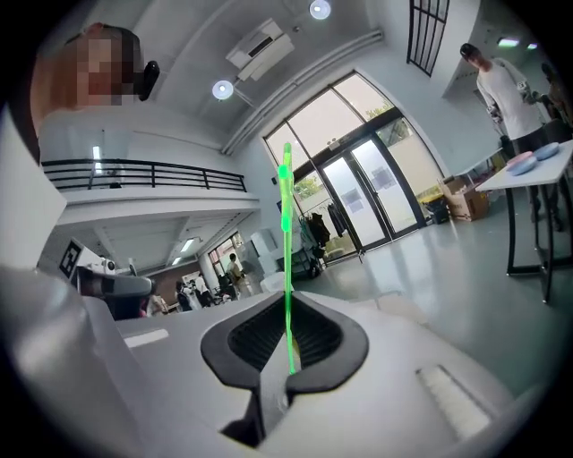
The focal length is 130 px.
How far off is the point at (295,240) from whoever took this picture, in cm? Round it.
346 cm.
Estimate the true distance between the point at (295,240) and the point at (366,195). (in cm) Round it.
203 cm.
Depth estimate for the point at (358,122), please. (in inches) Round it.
101 in.
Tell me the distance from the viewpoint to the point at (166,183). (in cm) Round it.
217 cm.
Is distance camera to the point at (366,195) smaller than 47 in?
Nope.
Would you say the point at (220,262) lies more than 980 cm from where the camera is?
Nope.
